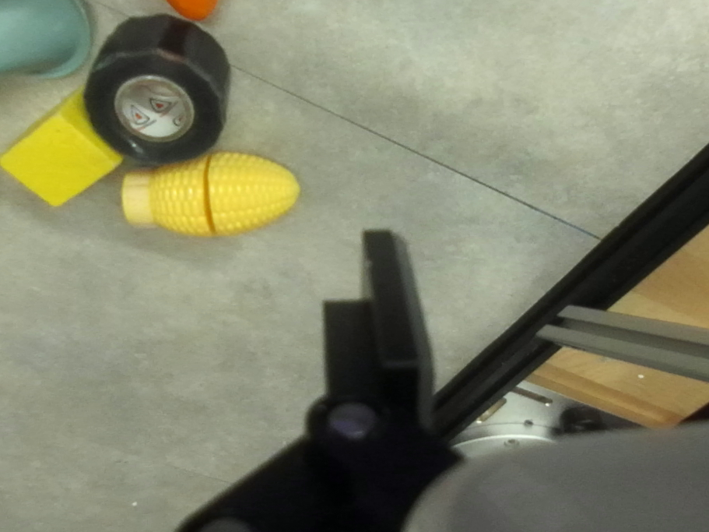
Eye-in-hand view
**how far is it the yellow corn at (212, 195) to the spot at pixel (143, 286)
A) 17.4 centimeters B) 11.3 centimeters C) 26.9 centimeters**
B)

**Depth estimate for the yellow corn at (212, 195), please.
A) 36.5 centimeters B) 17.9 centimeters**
A)

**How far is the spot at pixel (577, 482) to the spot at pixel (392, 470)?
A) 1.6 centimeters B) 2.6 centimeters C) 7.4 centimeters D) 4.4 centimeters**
B)

